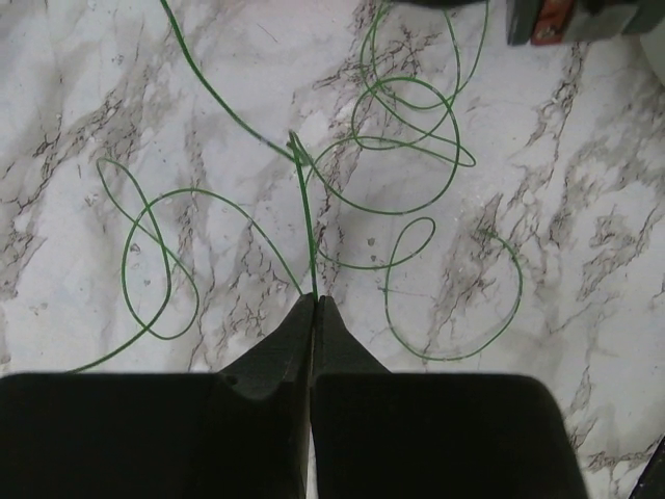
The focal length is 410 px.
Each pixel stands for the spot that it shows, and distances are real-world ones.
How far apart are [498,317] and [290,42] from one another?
24.9 centimetres

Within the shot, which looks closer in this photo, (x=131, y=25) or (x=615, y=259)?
(x=131, y=25)

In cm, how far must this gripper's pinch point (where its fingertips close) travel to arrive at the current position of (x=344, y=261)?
14.6

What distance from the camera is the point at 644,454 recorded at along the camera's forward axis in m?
0.31

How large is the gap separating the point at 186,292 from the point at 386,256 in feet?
0.47

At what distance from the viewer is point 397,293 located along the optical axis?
297 mm

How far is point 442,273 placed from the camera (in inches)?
11.74

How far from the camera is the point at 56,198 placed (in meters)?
0.28

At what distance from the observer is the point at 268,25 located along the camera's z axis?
0.930 ft

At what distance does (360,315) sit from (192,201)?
0.473 feet

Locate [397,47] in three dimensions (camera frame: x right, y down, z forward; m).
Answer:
(0.044, -0.148, 0.289)

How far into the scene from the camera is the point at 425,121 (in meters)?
0.29

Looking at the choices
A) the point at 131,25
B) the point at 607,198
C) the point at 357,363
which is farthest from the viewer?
the point at 607,198

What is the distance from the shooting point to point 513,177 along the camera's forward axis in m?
0.30

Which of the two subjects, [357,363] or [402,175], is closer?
[357,363]

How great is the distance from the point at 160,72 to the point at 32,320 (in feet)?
0.64

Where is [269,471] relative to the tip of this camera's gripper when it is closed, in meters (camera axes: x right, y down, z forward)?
(-0.003, 0.013, -0.091)

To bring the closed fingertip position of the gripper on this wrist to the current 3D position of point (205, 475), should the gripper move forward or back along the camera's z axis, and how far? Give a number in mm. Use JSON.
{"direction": "back", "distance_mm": 115}

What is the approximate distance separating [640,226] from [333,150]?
0.784 feet

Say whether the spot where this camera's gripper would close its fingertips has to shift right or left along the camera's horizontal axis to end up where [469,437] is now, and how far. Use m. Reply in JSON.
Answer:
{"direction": "right", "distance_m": 0.017}

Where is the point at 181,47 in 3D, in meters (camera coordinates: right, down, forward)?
(-0.108, -0.144, 0.281)

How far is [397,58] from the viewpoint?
0.950ft

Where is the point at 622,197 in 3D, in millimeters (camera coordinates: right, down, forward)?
(216, -43, 303)

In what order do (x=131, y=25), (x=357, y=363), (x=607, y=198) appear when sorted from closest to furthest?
(x=357, y=363)
(x=131, y=25)
(x=607, y=198)

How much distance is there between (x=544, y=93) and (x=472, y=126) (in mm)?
60

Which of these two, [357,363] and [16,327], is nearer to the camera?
[357,363]

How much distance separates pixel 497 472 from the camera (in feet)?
0.10
